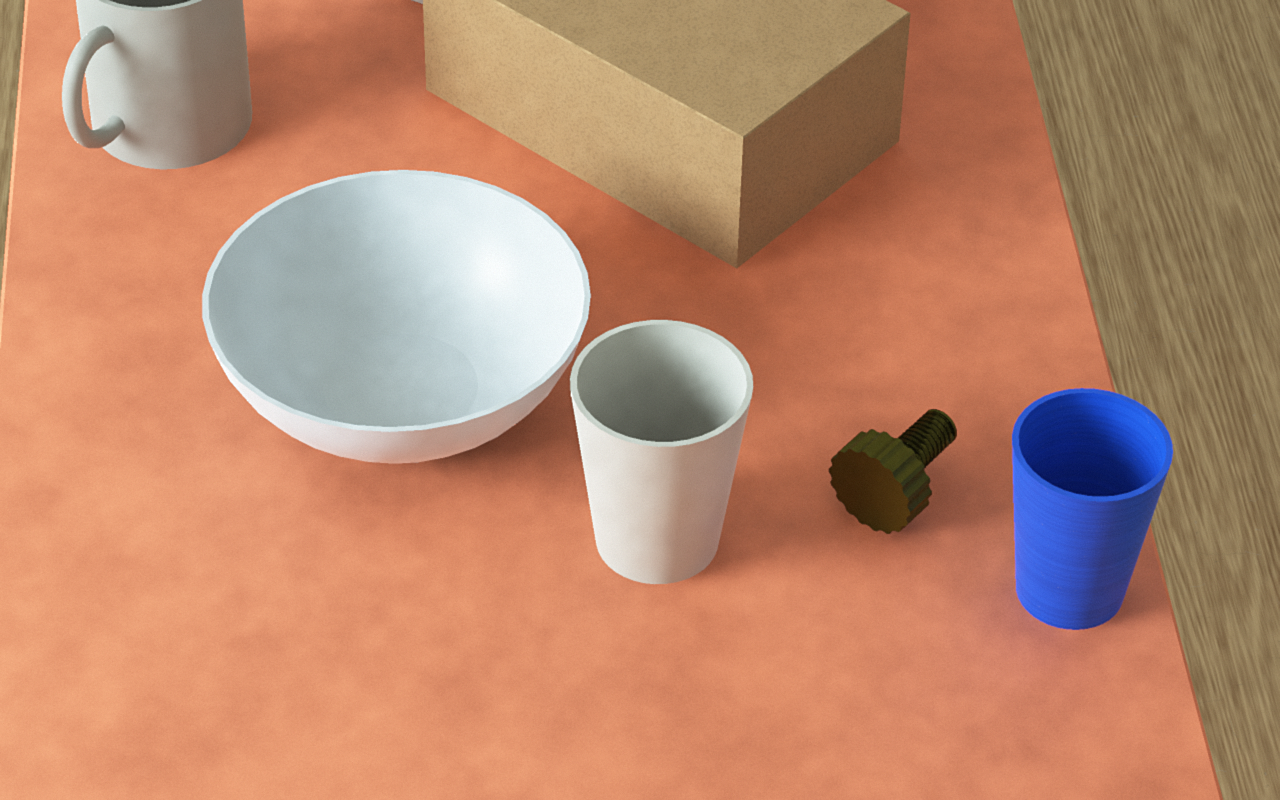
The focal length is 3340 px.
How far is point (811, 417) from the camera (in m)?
1.654
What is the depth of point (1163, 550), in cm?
273.9
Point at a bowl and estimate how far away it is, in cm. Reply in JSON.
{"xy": [396, 313], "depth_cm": 169.4}
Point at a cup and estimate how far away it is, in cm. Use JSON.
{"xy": [1078, 532], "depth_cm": 149.9}
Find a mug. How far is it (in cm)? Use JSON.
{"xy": [160, 80], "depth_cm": 174.0}
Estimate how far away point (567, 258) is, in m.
1.647
